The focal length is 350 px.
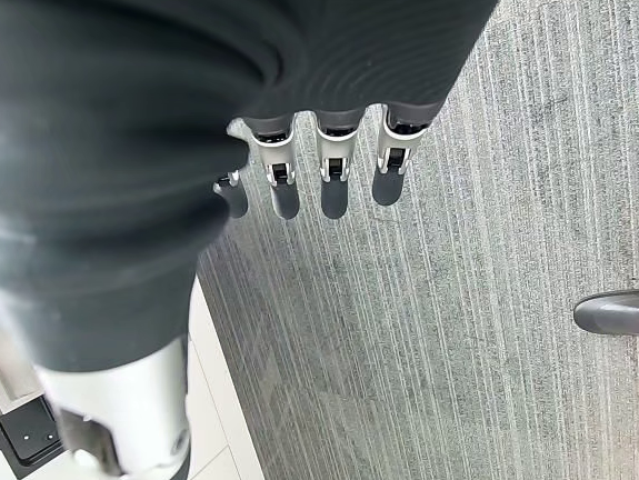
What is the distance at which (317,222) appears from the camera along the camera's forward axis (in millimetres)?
914

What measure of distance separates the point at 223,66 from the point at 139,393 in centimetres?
5.7

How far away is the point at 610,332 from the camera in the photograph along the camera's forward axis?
1.913 ft

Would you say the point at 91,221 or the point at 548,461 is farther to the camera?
the point at 548,461

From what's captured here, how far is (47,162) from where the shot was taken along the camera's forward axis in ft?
0.14

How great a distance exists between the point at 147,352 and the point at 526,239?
0.69 metres

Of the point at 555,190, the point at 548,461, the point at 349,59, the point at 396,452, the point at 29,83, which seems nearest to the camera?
the point at 29,83

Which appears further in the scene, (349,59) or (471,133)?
(471,133)

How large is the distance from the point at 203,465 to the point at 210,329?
446mm

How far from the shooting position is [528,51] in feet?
1.83

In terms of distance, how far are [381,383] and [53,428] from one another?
2.694 ft

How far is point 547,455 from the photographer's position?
70.4 centimetres

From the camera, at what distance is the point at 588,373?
0.62 meters

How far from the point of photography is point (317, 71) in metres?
0.07

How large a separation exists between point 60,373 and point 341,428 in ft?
3.88

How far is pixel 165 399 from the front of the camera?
6.6 centimetres

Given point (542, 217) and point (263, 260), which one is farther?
point (263, 260)

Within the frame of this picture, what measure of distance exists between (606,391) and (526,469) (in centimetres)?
26.7

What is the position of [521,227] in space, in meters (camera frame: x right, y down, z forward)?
(0.355, -0.022, 0.626)

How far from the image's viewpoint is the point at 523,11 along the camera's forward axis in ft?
1.80

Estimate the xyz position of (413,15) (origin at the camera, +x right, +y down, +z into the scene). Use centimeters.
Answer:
(1.7, -3.9, 6.3)

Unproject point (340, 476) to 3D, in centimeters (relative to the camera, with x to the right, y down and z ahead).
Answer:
(7.0, 79.7, 116.0)

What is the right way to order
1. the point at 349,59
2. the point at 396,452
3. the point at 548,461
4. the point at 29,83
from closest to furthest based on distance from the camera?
the point at 29,83, the point at 349,59, the point at 548,461, the point at 396,452
